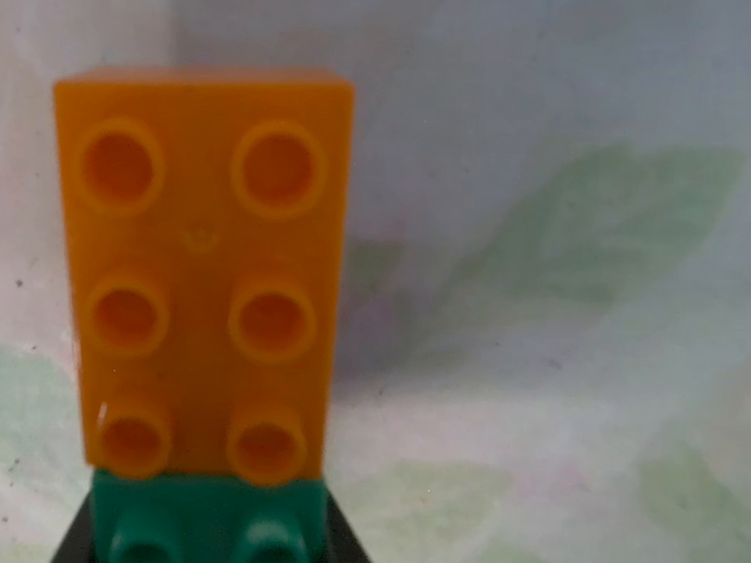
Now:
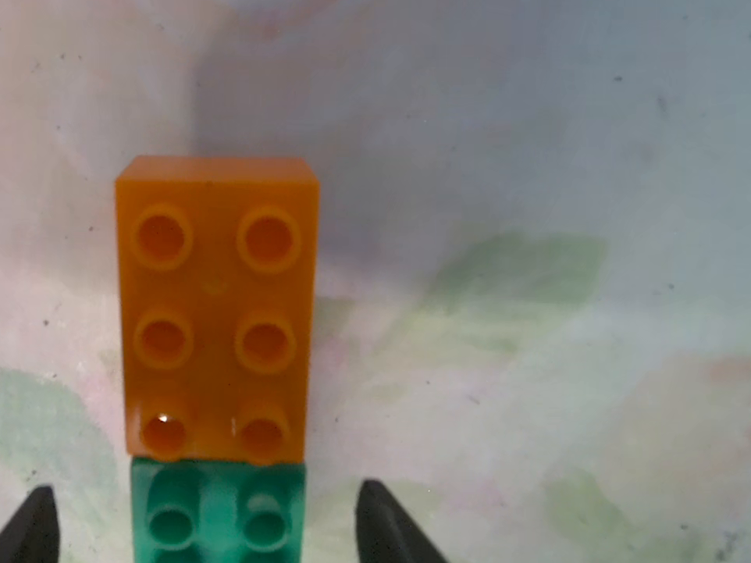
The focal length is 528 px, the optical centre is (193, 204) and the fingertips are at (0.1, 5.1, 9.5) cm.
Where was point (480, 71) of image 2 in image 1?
out of view
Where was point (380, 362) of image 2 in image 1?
[437, 321]
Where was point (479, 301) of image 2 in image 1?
[568, 239]
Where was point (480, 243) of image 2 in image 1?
[571, 163]
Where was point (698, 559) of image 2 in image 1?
out of view
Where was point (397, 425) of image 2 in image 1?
[457, 397]
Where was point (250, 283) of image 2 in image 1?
[251, 234]
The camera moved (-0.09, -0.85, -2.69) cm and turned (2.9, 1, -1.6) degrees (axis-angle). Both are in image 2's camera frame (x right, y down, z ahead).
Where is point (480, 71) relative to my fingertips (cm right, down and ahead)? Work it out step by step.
In image 1: out of view, so can't triangulate
Estimated depth ~ 11.1 cm
Right of the camera ~ 6.0 cm
Down from the camera ~ -2.6 cm
Offset = (right, down, depth) - fingertips = (6.0, -2.6, 11.1) - (0.1, 5.1, 9.5) = (5.9, -7.7, 1.6) cm
Between the fingers? no
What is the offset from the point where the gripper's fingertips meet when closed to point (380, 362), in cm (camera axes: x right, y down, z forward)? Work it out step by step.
In image 1: (437, 321)
Lens distortion: small
With the camera's turn undone = (437, 321) rotated by (-2.9, -1, 1.6) degrees = (425, 355)
Shift in x = 425 - 380 = 45 px
Pixels from centre = 425 - 193 = 232 px
Depth = (focal length * move right - pixels from centre * move ahead) / shift = (528 * (-0.09) - 232 * (-2.69)) / 45 = (-47.52 - (-624.08)) / 45 = 576.56 / 45 = 12.8 cm
Right of the camera ~ 4.5 cm
Down from the camera ~ 3.6 cm
Offset = (right, down, depth) - fingertips = (4.5, 3.6, 12.8) - (0.1, 5.1, 9.5) = (4.4, -1.5, 3.3) cm
Between the fingers? no
